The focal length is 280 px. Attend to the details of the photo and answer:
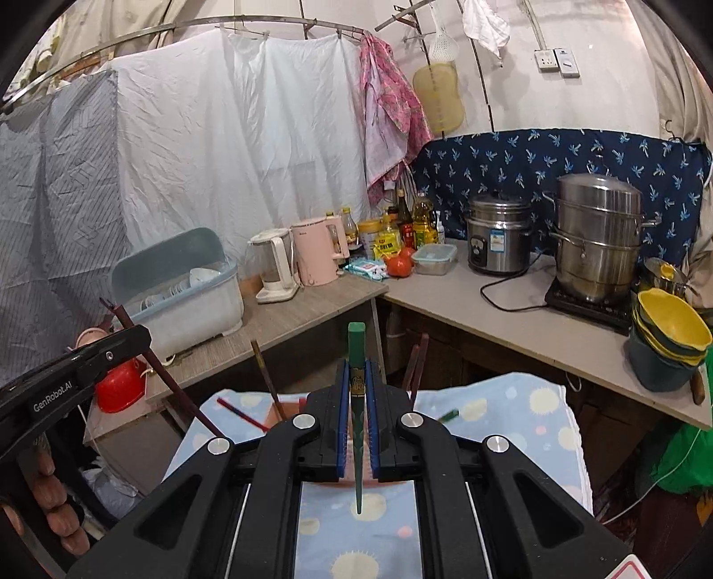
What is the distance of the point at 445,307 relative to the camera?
2.522 ft

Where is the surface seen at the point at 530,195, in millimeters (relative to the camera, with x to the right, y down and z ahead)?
(692, -418, 899)

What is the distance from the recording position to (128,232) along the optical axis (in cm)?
67.9

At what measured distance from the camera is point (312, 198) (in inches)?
43.60

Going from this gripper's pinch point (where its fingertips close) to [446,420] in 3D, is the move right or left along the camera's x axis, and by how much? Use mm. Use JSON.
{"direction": "right", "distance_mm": 152}

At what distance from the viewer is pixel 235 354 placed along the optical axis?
66.5 centimetres

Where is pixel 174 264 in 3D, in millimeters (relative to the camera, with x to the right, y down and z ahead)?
(-598, -113, 748)

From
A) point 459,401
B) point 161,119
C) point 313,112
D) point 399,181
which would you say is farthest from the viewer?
point 399,181

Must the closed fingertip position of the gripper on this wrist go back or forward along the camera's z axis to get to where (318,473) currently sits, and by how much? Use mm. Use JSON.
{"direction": "back", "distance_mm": 67}

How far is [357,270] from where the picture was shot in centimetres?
105.2

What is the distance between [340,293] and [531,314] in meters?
0.59

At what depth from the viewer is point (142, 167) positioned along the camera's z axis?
632mm

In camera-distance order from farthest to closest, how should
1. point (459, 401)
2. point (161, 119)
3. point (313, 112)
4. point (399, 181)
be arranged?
1. point (399, 181)
2. point (313, 112)
3. point (161, 119)
4. point (459, 401)

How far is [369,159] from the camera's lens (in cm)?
117.6

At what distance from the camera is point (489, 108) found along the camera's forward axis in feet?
3.02

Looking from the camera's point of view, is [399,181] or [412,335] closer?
[412,335]

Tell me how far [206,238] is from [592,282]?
111.6 cm

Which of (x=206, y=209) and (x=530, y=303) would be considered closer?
(x=530, y=303)

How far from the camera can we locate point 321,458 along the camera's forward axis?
6.5cm

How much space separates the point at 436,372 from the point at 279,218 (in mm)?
871

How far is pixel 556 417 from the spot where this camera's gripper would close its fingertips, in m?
0.44

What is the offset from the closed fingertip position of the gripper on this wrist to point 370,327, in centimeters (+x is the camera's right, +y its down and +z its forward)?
(4.5, 6.5, 88.5)

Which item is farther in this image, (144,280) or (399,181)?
(399,181)

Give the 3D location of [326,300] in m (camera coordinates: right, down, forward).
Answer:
(-0.101, 0.003, 0.878)

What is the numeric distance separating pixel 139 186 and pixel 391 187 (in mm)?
1108

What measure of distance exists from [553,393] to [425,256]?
68.4 centimetres

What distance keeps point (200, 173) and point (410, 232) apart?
2.900 feet
